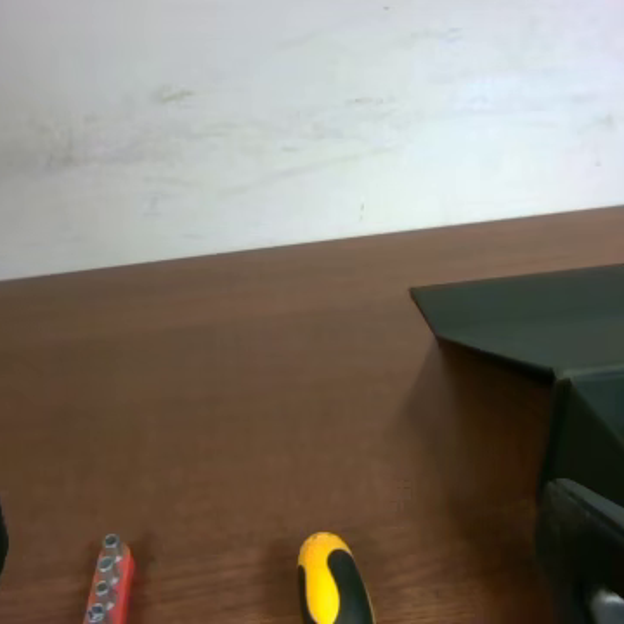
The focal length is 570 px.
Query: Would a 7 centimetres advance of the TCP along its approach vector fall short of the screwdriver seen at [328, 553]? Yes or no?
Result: yes
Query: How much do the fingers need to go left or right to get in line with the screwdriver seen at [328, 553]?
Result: I'd say 2.5 centimetres right.
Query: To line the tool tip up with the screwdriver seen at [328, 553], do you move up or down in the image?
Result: I'd say down.
